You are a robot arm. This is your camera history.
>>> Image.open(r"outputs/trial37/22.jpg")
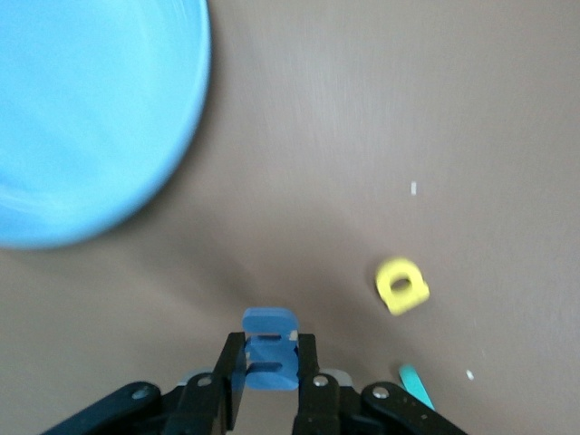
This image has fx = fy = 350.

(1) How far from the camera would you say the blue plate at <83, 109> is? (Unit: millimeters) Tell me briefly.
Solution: The depth of the blue plate at <83, 109> is 183 millimeters.
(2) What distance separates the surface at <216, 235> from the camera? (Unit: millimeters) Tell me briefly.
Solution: From the viewpoint of this photo, the surface at <216, 235> is 193 millimeters away.
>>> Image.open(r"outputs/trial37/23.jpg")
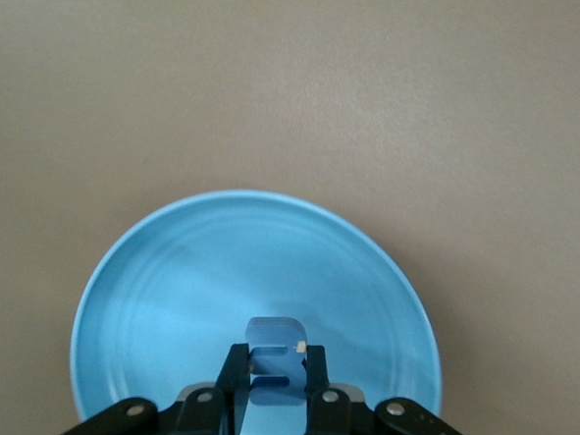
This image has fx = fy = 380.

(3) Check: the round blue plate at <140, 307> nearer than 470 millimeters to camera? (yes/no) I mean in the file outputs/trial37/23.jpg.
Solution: yes
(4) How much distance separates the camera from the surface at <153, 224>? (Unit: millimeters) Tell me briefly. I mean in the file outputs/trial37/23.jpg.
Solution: Looking through the camera, the surface at <153, 224> is about 195 millimeters away.
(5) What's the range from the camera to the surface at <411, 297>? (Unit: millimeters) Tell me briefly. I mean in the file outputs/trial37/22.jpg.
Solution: Measured from the camera, the surface at <411, 297> is 186 millimeters away.
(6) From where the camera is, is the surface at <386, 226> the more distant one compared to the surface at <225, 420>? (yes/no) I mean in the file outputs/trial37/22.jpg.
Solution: yes
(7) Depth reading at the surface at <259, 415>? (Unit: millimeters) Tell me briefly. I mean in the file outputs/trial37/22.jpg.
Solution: Measured from the camera, the surface at <259, 415> is 204 millimeters away.
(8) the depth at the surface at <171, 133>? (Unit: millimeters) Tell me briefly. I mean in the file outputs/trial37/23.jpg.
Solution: The surface at <171, 133> is at a depth of 216 millimeters.
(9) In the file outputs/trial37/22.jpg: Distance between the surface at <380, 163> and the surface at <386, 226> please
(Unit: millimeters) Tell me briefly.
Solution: From the surface at <380, 163> to the surface at <386, 226> it is 33 millimeters.
